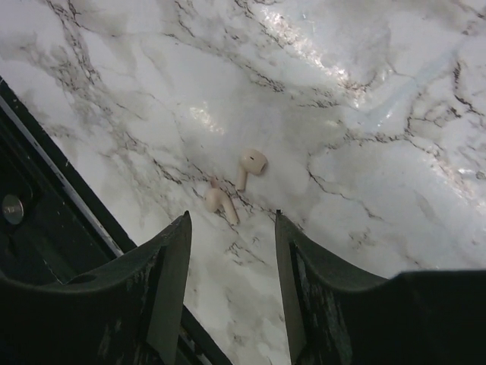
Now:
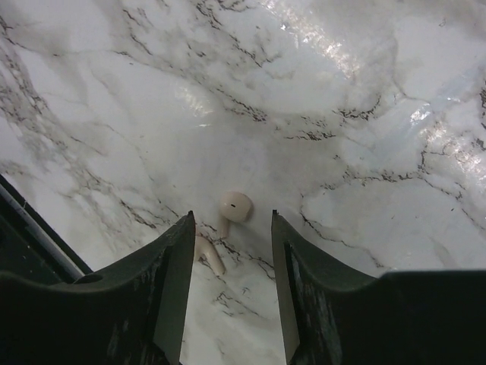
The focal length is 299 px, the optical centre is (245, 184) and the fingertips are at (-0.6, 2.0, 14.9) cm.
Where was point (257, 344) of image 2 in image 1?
[261, 291]
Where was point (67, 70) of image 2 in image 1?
[122, 48]
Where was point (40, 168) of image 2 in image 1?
[86, 131]
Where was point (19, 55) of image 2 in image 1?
[82, 36]
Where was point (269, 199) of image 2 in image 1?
[281, 157]
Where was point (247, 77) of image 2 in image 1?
[271, 56]
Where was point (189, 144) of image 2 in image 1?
[218, 111]
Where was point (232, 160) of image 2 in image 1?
[253, 123]
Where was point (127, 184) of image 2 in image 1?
[160, 145]
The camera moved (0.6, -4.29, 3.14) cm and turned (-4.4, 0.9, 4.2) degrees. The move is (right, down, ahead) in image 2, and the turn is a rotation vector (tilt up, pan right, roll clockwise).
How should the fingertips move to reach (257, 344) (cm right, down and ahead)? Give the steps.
In image 1: (261, 291)
Lens distortion: small
With the camera's turn undone = (261, 291) rotated by (4.4, -0.9, -4.2) degrees = (263, 264)
Parallax in y = 264 − 344 = -80 px
Pixels from centre = 264 − 184 = 80 px
Depth = (focal length × move down − pixels from centre × move ahead) ÷ parallax = (299 × (-4.29) − 80 × 3.14) ÷ (-80) = (-1282.71 − 251.2) ÷ (-80) = -1533.91 ÷ (-80) = 19.2 cm
Right of the camera ≈ 0.8 cm
Down from the camera ≈ 10.5 cm
From the fingertips = (right, down, depth) − fingertips = (0.8, 10.5, 19.2) − (-0.6, 2.0, 14.9) = (1.4, 8.5, 4.3) cm
Between the fingers? no
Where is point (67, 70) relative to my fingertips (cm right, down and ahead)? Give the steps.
In image 1: (122, 48)
Lens distortion: small
With the camera's turn undone = (122, 48) rotated by (4.4, -0.9, -4.2) degrees = (101, 28)
Parallax in y = 28 − 70 = -42 px
Pixels from centre = 28 − 184 = -156 px
Depth = (focal length × move down − pixels from centre × move ahead) ÷ parallax = (299 × (-4.29) − (-156) × 3.14) ÷ (-42) = (-1282.71 − (-489.84)) ÷ (-42) = -792.87 ÷ (-42) = 18.9 cm
Right of the camera = (x − centre x) × depth ÷ focal length = (67 − 245) × 18.9 ÷ 299 = -11.3 cm
Down from the camera = (y − centre y) × depth ÷ focal length = (70 − 184) × 18.9 ÷ 299 = -7.2 cm
From the fingertips = (right, down, depth) − fingertips = (-11.3, -7.2, 18.9) − (-0.6, 2.0, 14.9) = (-10.7, -9.2, 4.0) cm
Between the fingers? no
